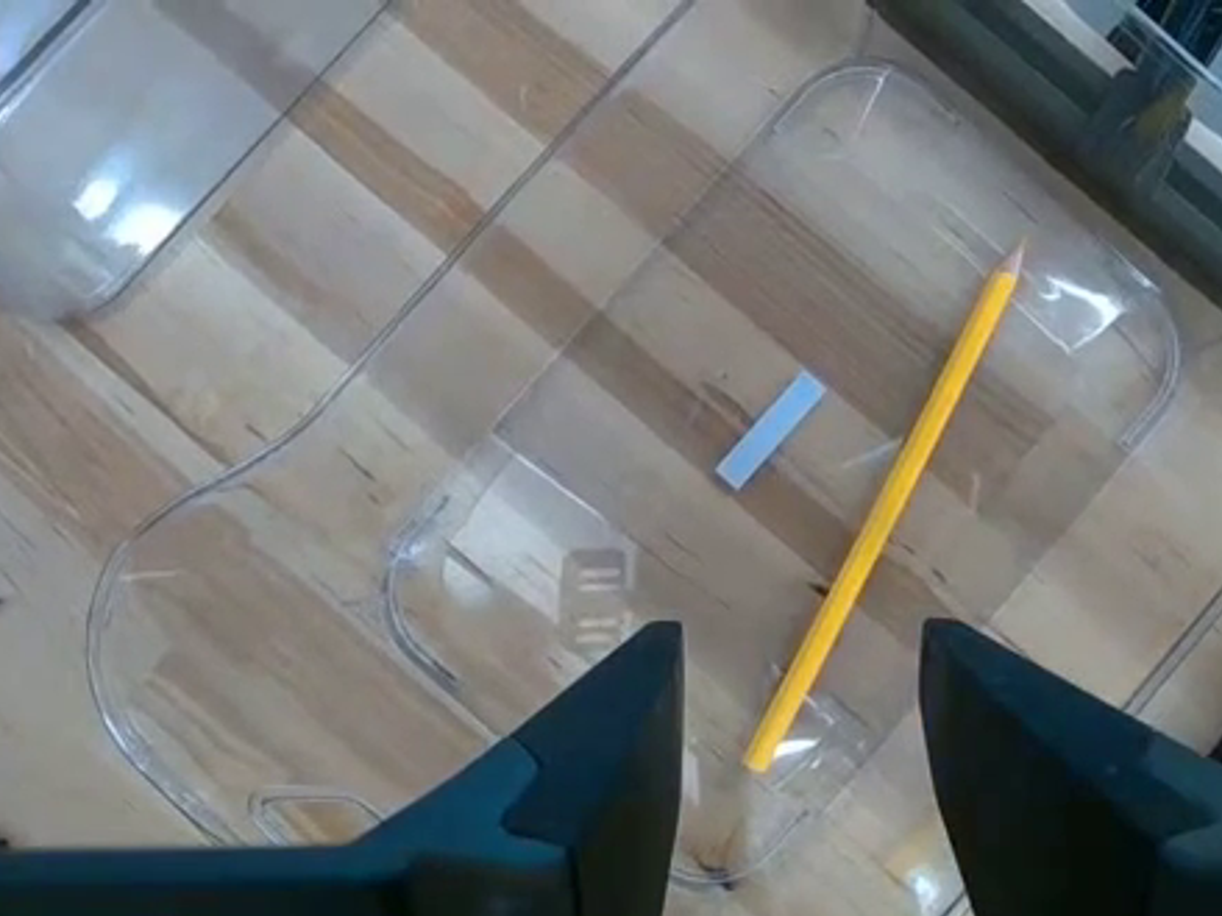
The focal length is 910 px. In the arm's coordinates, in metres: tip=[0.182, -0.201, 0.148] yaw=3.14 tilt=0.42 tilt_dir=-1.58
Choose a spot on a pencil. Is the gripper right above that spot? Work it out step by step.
Pencil: pixel (892, 502)
Spot straight below the gripper: (762, 598)
Error right in the picture ≈ 0.039 m
Error up in the picture ≈ 0.029 m
Picture right, in the arm's axes = (cos(yaw), sin(yaw)) = (cos(3.14), sin(3.14)) = (-1.000, 0.002)
Picture up, in the arm's axes = (-sin(yaw), cos(yaw)) = (-0.002, -1.000)
Move = error right * picture right + error up * picture up = 0.039 * (-1.000, 0.002) + 0.029 * (-0.002, -1.000) = (-0.039, -0.029) m
Target = tip + move = (0.182, -0.201) + (-0.039, -0.029) = (0.143, -0.230) m
Length of the move = sqrt((-0.039)^2 + (-0.029)^2) = 0.049 m
Lined up (within 0.02 m)? 0.049 >= 0.02, so no
